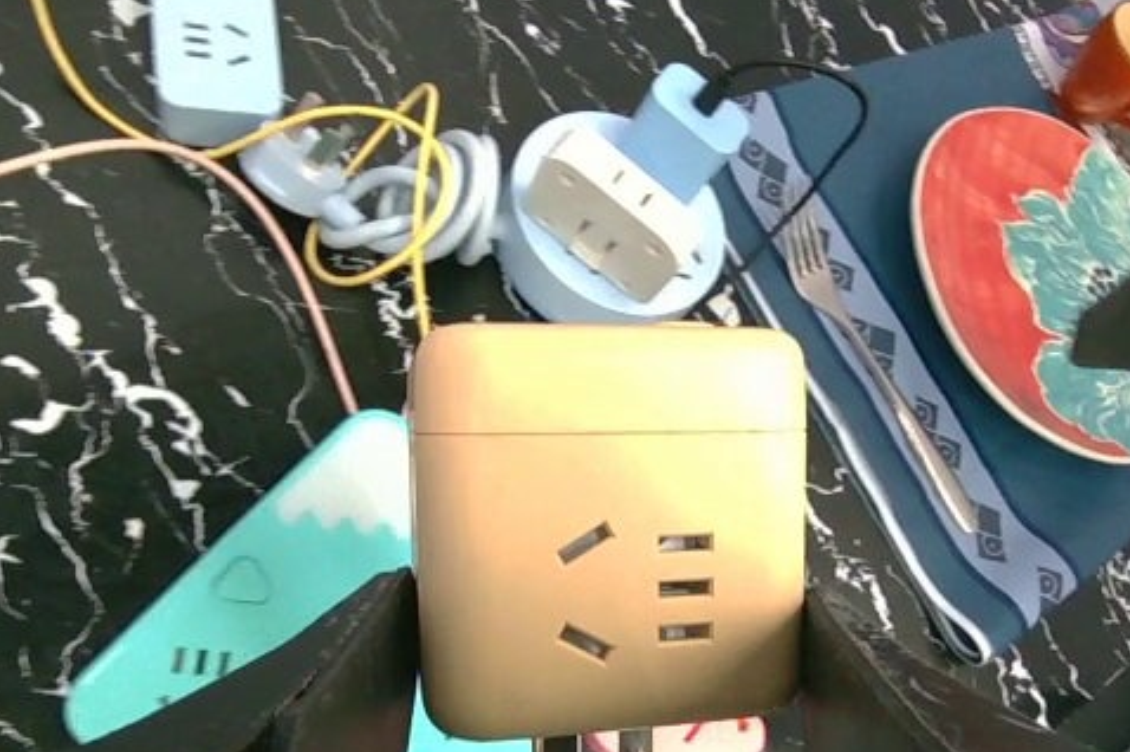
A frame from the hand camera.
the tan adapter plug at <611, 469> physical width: 54 mm
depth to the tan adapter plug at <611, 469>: 124 mm
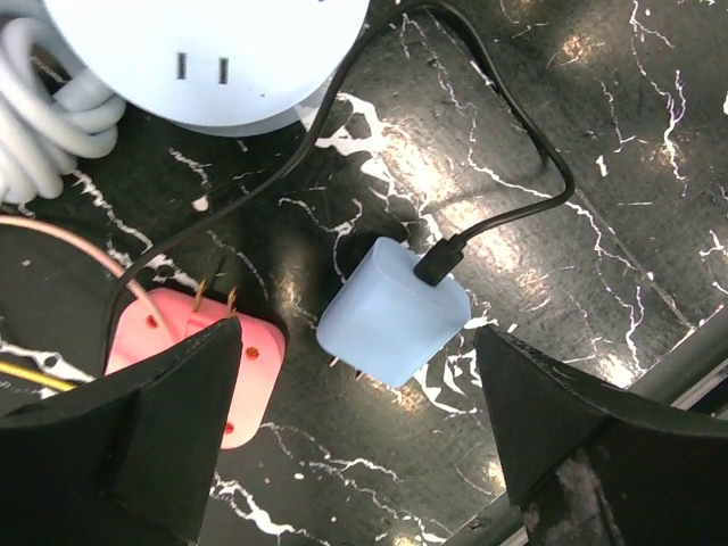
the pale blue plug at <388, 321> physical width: 41 mm
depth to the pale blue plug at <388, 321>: 155 mm
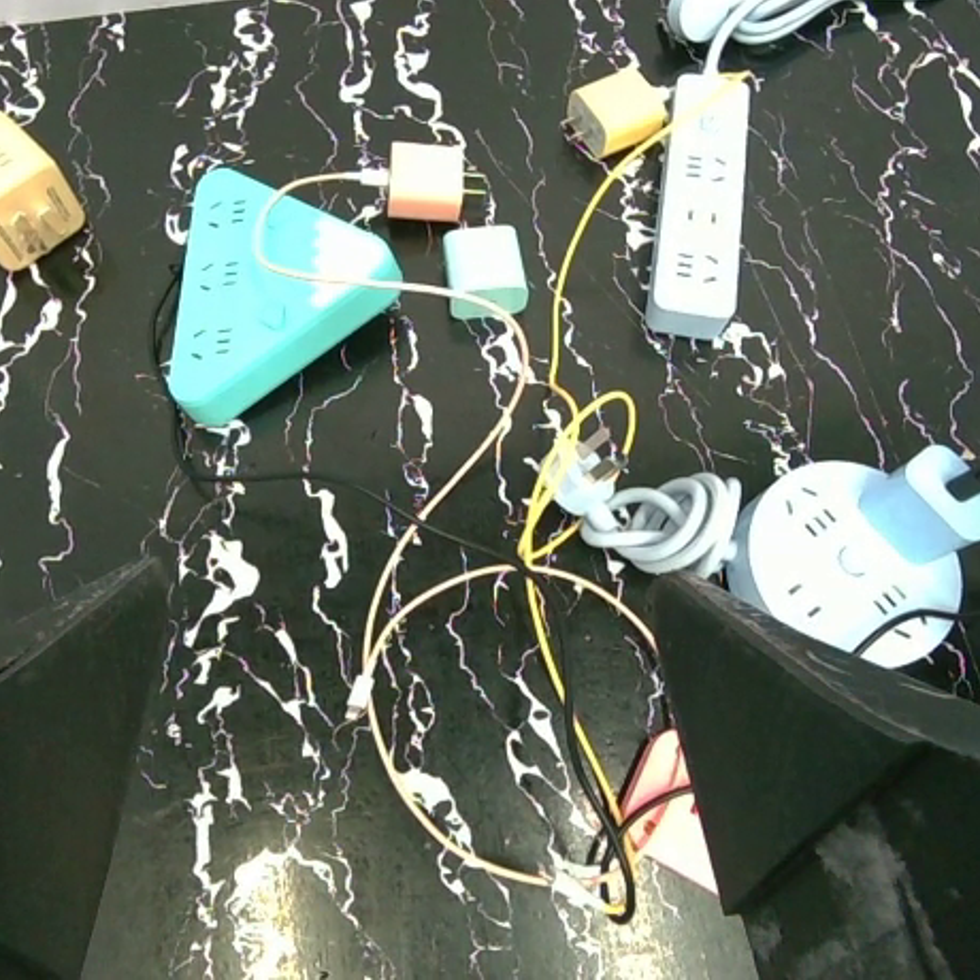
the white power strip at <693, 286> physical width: 45 mm
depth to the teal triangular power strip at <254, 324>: 427 mm
